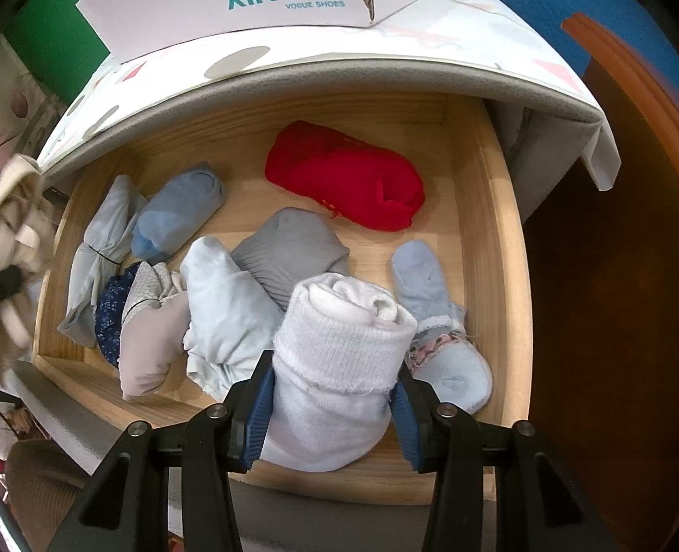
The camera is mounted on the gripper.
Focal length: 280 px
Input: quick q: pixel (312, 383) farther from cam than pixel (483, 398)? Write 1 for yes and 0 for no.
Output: 0
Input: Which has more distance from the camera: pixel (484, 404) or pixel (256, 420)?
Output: Probably pixel (484, 404).
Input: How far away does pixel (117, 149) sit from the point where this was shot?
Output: 0.249 m from the camera.
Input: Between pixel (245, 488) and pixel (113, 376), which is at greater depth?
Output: Pixel (113, 376), it's more distant.
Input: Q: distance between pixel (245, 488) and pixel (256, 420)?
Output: Best guess: 0.072 m.
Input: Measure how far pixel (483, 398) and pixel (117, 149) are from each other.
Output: 0.451 m
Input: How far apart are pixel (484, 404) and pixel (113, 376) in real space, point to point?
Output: ~0.313 m
